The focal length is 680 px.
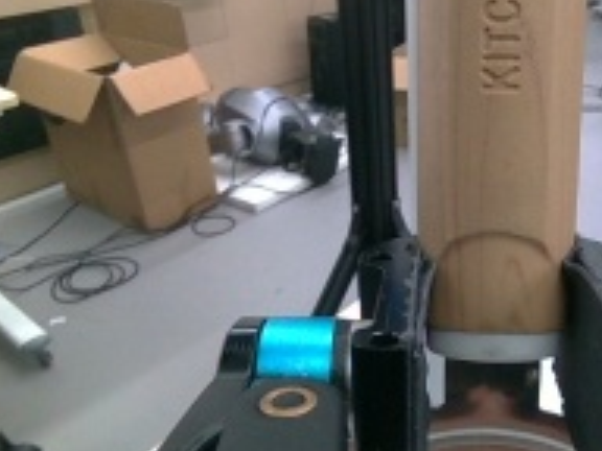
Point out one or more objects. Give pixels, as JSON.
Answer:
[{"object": "handle", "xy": [500, 92]}]

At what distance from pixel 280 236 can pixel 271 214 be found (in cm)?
16.5

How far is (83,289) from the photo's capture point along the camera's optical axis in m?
2.014

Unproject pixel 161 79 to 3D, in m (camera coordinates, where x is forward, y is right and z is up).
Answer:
(2.138, -0.396, 0.426)

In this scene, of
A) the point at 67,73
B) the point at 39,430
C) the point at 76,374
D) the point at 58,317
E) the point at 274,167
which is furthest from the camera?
the point at 274,167

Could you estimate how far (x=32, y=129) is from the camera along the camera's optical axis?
262.1 cm

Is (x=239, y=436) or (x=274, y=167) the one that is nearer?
(x=239, y=436)

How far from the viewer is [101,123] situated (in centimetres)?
219.1

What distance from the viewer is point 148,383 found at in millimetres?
1600

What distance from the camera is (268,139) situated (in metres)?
2.551

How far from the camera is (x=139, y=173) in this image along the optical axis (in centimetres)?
221.7

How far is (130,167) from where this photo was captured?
219.1cm

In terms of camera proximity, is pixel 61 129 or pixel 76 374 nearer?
pixel 76 374

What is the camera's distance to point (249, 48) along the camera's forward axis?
308.3 centimetres

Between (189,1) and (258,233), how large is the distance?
112.6 cm

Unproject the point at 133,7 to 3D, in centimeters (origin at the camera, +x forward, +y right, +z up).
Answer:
(242.6, -53.6, 71.7)

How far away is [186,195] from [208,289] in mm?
513

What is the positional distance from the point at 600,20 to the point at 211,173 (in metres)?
3.556
